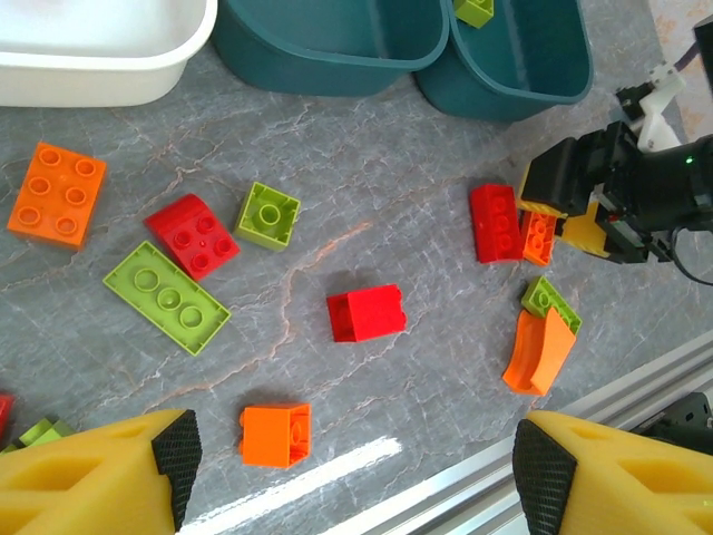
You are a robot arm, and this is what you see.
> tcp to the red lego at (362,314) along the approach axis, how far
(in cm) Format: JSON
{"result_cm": 16.8}
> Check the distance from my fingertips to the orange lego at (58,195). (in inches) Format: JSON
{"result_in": 8.2}
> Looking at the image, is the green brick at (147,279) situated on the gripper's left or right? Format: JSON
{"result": "left"}
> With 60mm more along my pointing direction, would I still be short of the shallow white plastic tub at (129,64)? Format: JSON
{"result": true}
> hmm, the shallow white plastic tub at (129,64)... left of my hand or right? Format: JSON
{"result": "left"}
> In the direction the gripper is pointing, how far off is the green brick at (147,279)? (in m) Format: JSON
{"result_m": 0.146}
